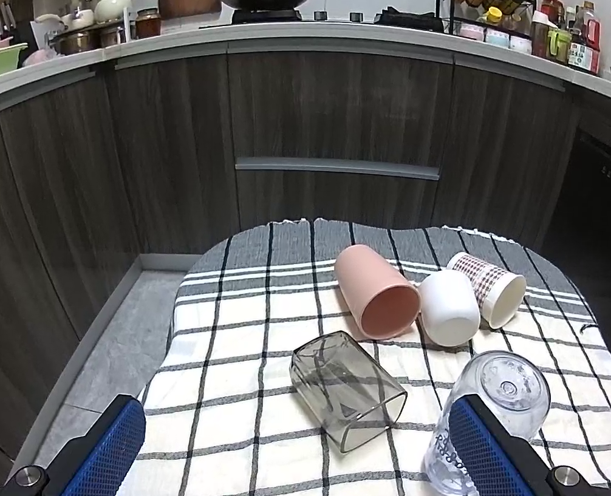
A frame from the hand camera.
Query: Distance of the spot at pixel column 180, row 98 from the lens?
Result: I'd estimate 96 cm.
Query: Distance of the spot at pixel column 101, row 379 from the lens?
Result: I'd estimate 89 cm.
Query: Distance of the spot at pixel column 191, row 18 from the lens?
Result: I'd estimate 129 cm.
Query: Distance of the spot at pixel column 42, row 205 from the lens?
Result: I'd estimate 73 cm.
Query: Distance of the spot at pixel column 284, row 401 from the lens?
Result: I'd estimate 33 cm.
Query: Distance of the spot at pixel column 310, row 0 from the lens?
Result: I'd estimate 126 cm.
